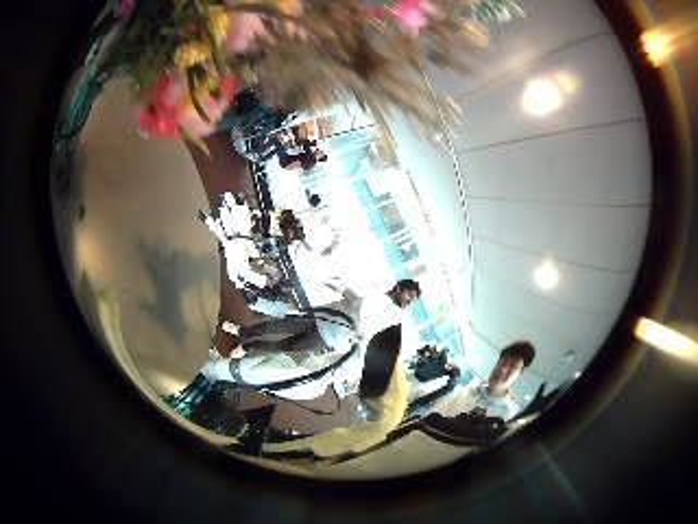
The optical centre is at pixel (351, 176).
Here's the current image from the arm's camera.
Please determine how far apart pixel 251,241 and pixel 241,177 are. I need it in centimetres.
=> Best guess: 288.5 centimeters.
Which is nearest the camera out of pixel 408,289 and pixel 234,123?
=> Going with pixel 408,289.
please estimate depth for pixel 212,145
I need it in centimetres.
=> 186.8 centimeters from the camera.
